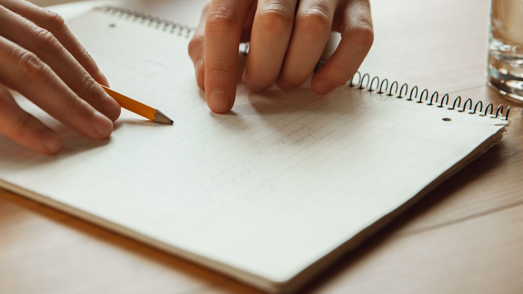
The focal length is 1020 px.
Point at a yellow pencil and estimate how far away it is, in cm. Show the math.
Location: (138, 107)
Edge pixels: (100, 85), (173, 123)
Span in pixels = sqrt((173 - 100)^2 + (123 - 85)^2) = 82 px
Real span ≈ 3.9 cm
Depth = focal length * real span / span in pixels = 1020 * 3.9 / 82 = 48.5 cm
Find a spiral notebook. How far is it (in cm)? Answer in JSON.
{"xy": [223, 165], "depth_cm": 43.4}
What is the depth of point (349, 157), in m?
0.439
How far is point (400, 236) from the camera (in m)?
0.405
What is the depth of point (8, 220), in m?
0.415
